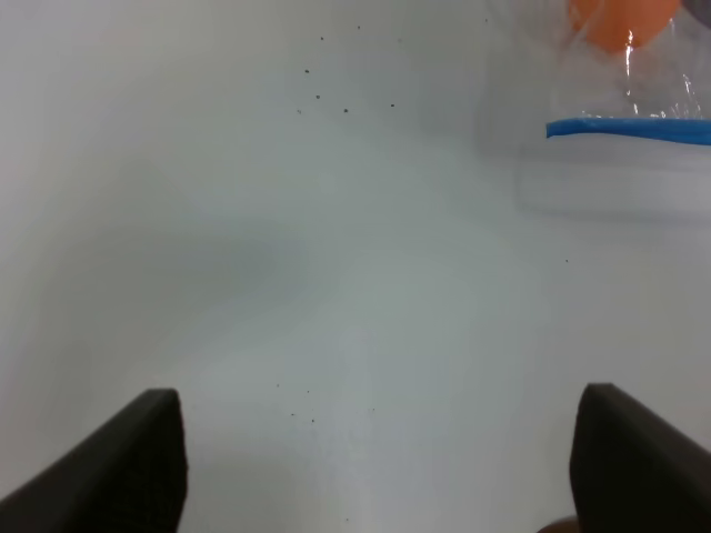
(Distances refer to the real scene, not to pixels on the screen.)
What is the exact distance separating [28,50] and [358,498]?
350 mm

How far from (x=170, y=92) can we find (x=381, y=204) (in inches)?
6.06

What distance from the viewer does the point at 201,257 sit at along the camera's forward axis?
15.19 inches

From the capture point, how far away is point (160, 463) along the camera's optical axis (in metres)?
0.110

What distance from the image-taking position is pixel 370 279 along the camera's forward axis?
38.5 cm

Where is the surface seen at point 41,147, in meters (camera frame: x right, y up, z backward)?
(-0.193, 0.074, -0.410)

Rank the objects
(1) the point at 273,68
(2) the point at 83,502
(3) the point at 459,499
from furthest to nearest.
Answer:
(1) the point at 273,68, (3) the point at 459,499, (2) the point at 83,502

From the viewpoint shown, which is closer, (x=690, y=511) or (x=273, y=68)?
(x=690, y=511)

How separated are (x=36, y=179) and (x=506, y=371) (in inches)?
11.50

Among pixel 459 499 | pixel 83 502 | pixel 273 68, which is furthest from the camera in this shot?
pixel 273 68

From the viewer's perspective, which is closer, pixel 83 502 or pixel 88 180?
pixel 83 502

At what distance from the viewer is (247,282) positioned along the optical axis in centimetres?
38.0

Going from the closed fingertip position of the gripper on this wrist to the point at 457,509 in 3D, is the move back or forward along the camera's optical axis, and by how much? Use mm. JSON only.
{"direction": "forward", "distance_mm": 198}

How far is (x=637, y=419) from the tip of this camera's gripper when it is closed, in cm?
4.4

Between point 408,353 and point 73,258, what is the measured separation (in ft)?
0.638

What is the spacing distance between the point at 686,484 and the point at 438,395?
26.5 centimetres

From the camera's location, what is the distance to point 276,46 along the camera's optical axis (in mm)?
450

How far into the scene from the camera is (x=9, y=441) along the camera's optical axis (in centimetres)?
32.7

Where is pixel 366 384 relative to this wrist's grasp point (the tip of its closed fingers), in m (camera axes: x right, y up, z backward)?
(-0.001, -0.029, -0.228)

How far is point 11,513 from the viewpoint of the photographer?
82mm

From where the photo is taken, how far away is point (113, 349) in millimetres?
356

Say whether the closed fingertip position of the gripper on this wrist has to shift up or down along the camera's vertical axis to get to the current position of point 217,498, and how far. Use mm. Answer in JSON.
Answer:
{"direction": "down", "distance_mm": 77}

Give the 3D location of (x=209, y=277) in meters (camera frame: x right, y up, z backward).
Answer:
(-0.086, -0.004, -0.380)

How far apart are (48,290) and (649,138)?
377 mm

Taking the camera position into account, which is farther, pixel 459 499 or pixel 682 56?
pixel 682 56

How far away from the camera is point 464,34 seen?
46.3 centimetres

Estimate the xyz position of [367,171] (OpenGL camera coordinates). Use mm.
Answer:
(4, 62, -417)
